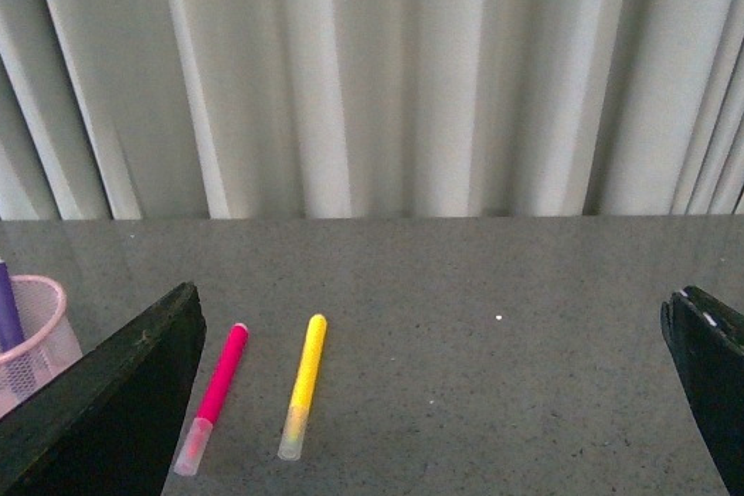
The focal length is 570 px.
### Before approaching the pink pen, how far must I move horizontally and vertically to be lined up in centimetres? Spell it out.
Thirteen centimetres to the left; twenty-eight centimetres down.

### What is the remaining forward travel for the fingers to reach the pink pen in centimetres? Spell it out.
Twenty centimetres.

